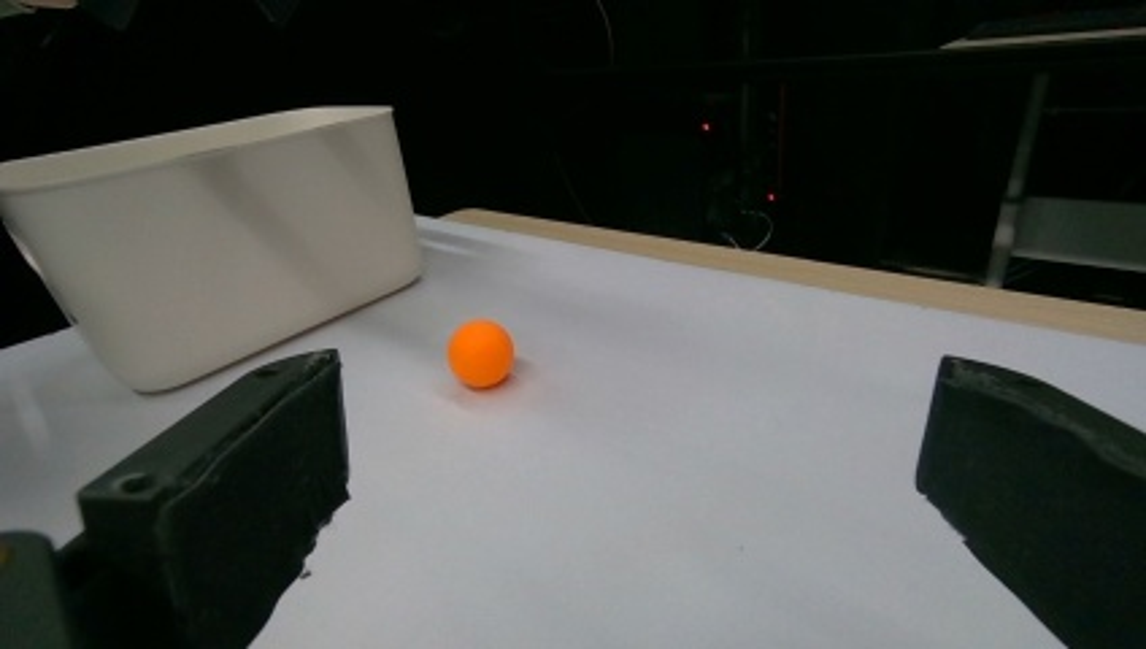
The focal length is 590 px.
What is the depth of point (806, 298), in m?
0.42
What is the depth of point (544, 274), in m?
0.52
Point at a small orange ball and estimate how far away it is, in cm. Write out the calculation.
Location: (479, 352)
Endpoints: (479, 320), (479, 388)
Span in pixels = 388 - 320 = 68 px
Actual span ≈ 3.9 cm
Distance = focal length · actual span / span in pixels = 590 · 3.9 / 68 = 33.8 cm
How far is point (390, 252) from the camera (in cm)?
49.3
